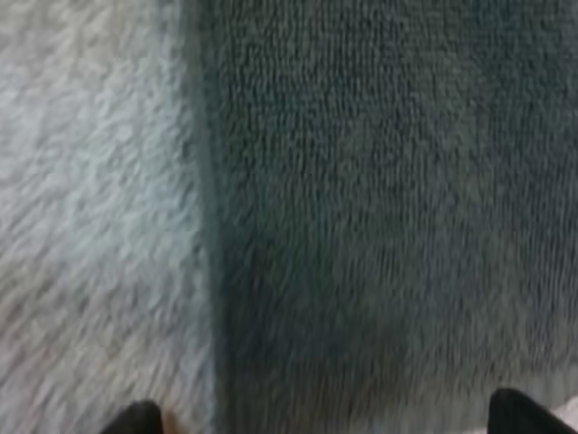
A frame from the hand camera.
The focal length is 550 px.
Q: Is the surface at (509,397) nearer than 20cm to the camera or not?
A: yes
